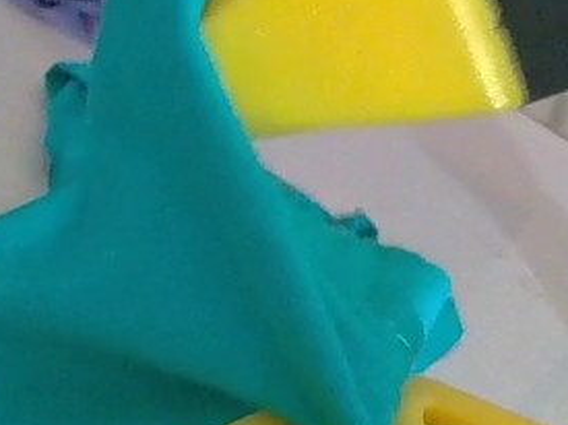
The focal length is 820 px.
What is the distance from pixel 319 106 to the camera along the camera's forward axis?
98 millimetres

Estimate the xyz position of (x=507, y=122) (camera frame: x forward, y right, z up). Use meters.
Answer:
(0.644, 0.182, 0.073)

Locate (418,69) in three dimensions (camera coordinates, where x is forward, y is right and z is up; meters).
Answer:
(0.095, 0.016, 0.017)

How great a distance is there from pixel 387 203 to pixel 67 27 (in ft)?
0.773

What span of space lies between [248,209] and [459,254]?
440 millimetres

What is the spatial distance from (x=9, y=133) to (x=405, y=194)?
245 millimetres

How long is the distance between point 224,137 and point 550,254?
492mm

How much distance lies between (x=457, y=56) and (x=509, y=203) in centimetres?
49.6

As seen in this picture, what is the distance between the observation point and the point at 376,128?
57.8cm

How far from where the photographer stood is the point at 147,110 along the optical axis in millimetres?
102

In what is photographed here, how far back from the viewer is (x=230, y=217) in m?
0.094

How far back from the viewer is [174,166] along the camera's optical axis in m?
0.101

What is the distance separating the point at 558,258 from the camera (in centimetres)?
54.7

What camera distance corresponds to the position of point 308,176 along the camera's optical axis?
0.519 m

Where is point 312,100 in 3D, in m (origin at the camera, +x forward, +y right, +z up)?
(0.098, 0.004, 0.014)

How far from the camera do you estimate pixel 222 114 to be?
0.093 meters

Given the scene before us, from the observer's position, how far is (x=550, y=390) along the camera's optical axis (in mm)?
463

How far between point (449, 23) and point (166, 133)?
3.6 cm
